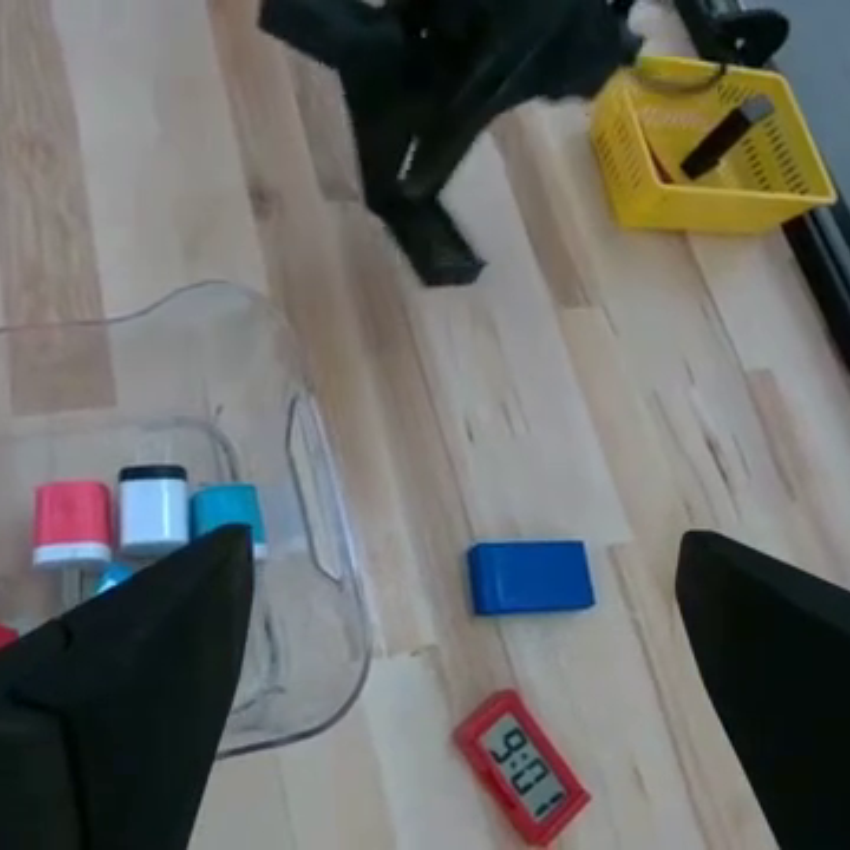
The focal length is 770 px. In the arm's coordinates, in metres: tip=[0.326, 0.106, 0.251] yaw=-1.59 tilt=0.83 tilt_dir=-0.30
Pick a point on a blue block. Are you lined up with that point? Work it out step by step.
Blue block: pixel (530, 577)
Going straight down, the gripper lands at: (245, 709)
Offset right in the image: about 0.137 m
Offset up in the image: about 0.066 m
Image right, in the arm's axes = (cos(yaw), sin(yaw)) = (cos(-1.59), sin(-1.59)) = (-0.019, -1.000)
Image up, in the arm's axes = (-sin(yaw), cos(yaw)) = (1.000, -0.019)
Move = offset right * image right + offset up * image up = 0.137 * (-0.019, -1.000) + 0.066 * (1.000, -0.019) = (0.063, -0.138) m
Goal = tip + move = (0.326, 0.106) + (0.063, -0.138) = (0.389, -0.032) m
Distance to move = sqrt(0.063^2 + (-0.138)^2) = 0.152 m
Lined up (within 0.02 m)? 0.152 >= 0.02, so no
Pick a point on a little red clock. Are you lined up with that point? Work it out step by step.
Little red clock: pixel (513, 763)
Going straight down, the gripper lands at: (245, 709)
Offset right in the image: about 0.124 m
Offset up in the image: about -0.022 m
Image right, in the arm's axes = (cos(yaw), sin(yaw)) = (cos(-1.59), sin(-1.59)) = (-0.019, -1.000)
Image up, in the arm's axes = (-sin(yaw), cos(yaw)) = (1.000, -0.019)
Move = offset right * image right + offset up * image up = 0.124 * (-0.019, -1.000) + (-0.022) * (1.000, -0.019) = (-0.024, -0.124) m
Goal = tip + move = (0.326, 0.106) + (-0.024, -0.124) = (0.302, -0.018) m
Distance to move = sqrt((-0.024)^2 + (-0.124)^2) = 0.126 m
Lined up (within 0.02 m)? 0.126 >= 0.02, so no
